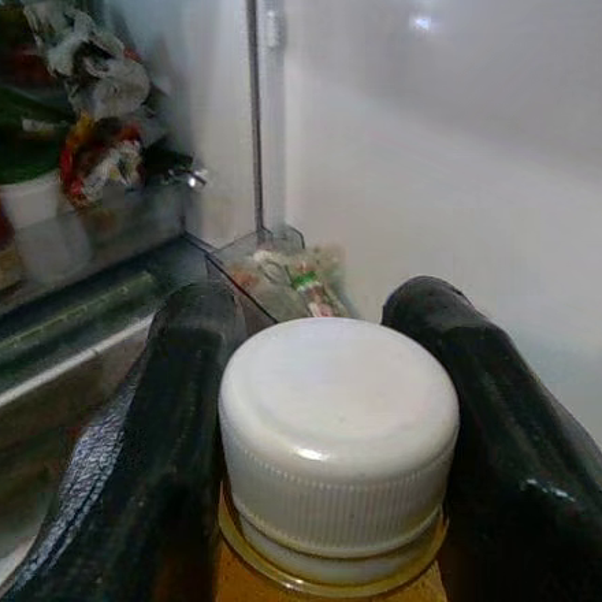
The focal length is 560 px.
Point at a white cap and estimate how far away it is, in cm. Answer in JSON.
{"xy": [339, 420], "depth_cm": 6.2}
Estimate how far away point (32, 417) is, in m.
0.620
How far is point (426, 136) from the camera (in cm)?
42.4
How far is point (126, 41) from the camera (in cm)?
73.0
